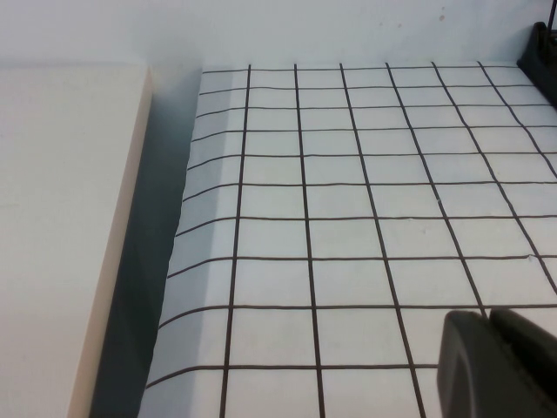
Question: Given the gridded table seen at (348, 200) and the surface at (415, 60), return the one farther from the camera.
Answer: The surface at (415, 60)

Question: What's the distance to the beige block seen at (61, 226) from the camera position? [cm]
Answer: 38.6 cm

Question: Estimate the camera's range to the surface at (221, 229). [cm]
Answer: 40.6 cm

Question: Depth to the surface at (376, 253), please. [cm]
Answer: 39.1 cm

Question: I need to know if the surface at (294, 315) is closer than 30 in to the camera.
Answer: Yes

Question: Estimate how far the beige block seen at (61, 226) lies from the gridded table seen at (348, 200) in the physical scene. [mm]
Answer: 221 mm

